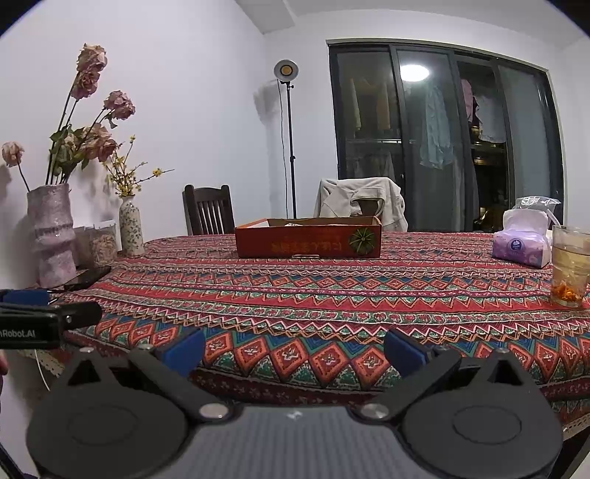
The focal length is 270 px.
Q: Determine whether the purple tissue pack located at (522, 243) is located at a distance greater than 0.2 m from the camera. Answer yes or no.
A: yes
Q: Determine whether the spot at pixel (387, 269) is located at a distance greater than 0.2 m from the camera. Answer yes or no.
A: yes
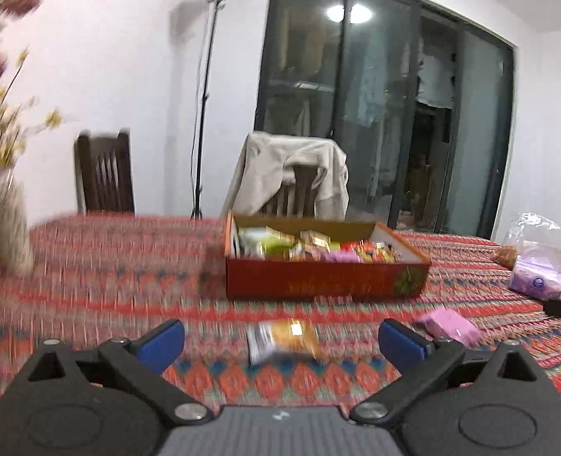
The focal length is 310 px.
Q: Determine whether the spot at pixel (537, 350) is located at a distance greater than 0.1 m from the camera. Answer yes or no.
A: yes
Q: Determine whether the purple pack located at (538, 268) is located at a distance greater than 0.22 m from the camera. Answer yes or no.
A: yes
